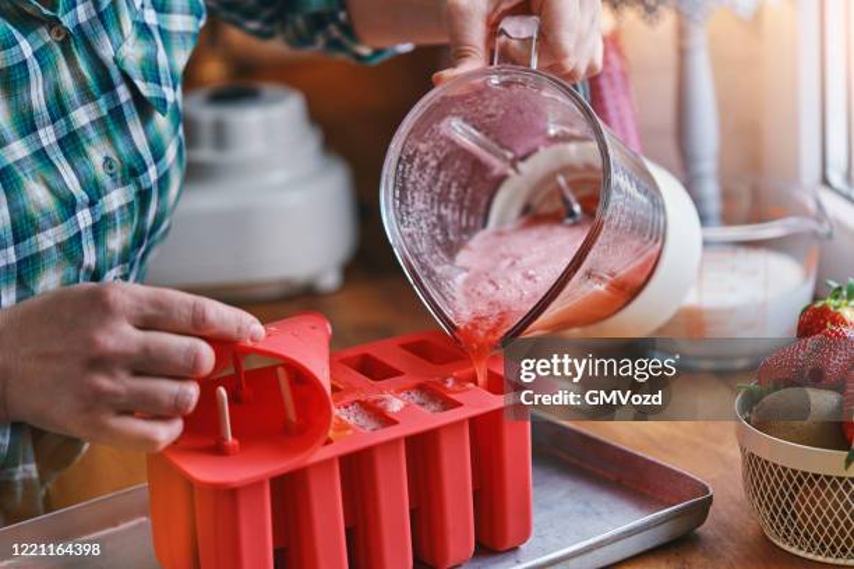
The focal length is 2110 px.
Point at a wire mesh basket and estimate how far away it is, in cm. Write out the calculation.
Position in the image: (798, 492)
Edge pixels: (736, 403), (853, 565)
Size in pixels = sqrt((853 - 736)^2 + (565 - 403)^2) = 200 px
Physical size: about 12.3 cm
Depth = focal length * physical size / size in pixels = 2110 * 12.3 / 200 = 129.8 cm
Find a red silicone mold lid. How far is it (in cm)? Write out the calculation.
Position in the image: (261, 406)
Edge pixels: (197, 481), (330, 327)
Size in pixels = sqrt((330 - 197)^2 + (481 - 327)^2) = 203 px
Physical size: about 11.8 cm
Depth = focal length * physical size / size in pixels = 2110 * 11.8 / 203 = 122.7 cm
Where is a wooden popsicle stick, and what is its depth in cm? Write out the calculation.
Position in the image: (225, 423)
Edge pixels: (221, 385), (229, 453)
Size in pixels = sqrt((229 - 221)^2 + (453 - 385)^2) = 68 px
Physical size: about 3.9 cm
Depth = focal length * physical size / size in pixels = 2110 * 3.9 / 68 = 121.0 cm
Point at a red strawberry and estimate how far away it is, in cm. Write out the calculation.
Position in the image: (812, 361)
Edge pixels: (757, 375), (853, 352)
Size in pixels = sqrt((853 - 757)^2 + (375 - 352)^2) = 99 px
Physical size: about 6.2 cm
Depth = focal length * physical size / size in pixels = 2110 * 6.2 / 99 = 132.1 cm
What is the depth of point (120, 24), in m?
1.46
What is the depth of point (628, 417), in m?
1.53
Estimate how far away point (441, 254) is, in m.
1.46
